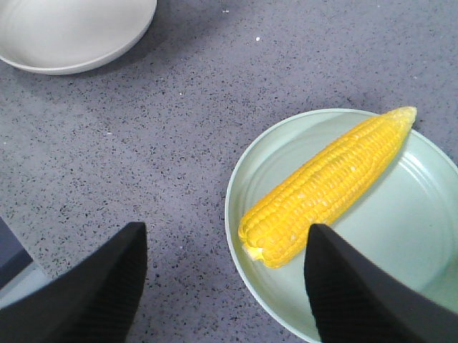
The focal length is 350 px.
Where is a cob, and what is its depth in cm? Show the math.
Pixel: (318, 192)
Opposite edges: (311, 158), (352, 204)
Apparent span = sqrt((352 - 311)^2 + (204 - 158)^2) = 62 px
Real span ≈ 4.5 cm
Depth = focal length * real span / apparent span = 350 * 4.5 / 62 = 25.4 cm
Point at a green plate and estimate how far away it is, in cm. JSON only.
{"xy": [401, 224], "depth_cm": 29.1}
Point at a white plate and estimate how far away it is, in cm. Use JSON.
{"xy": [53, 37], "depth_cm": 40.4}
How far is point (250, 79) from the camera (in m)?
0.372
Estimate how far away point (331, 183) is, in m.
0.261
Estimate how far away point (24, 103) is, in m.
0.368
